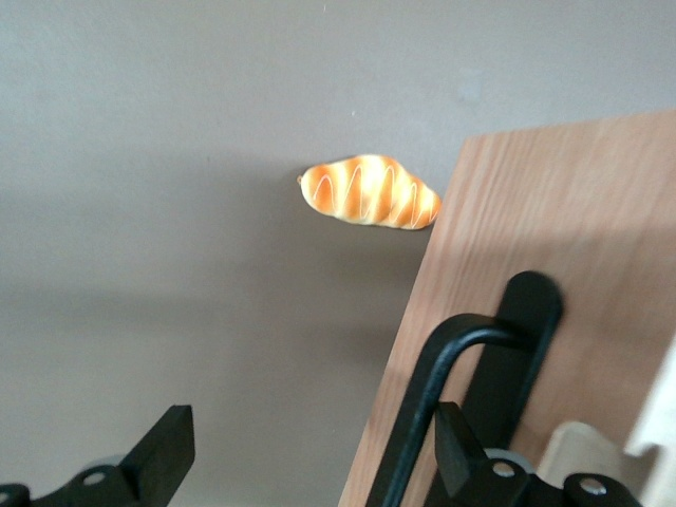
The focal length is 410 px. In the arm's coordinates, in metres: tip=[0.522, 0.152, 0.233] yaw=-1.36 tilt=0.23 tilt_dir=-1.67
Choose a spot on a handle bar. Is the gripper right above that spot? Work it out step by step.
Handle bar: at (444, 364)
Going straight down, the gripper lands at: (273, 260)
Error right in the image: about 0.044 m
Error up in the image: about 0.018 m (measured in the arm's xy plane; from this camera angle, the point appears below the landing spot)
Image right, in the arm's axes = (cos(yaw), sin(yaw)) = (cos(-1.36), sin(-1.36)) = (0.209, -0.978)
Image up, in the arm's axes = (-sin(yaw), cos(yaw)) = (0.978, 0.209)
Move = error right * image right + error up * image up = 0.044 * (0.209, -0.978) + 0.018 * (0.978, 0.209) = (0.027, -0.039) m
Target = tip + move = (0.522, 0.152) + (0.027, -0.039) = (0.549, 0.113) m
Length of the move = sqrt(0.027^2 + (-0.039)^2) = 0.047 m
Lined up (within 0.02 m)? 0.047 >= 0.02, so no
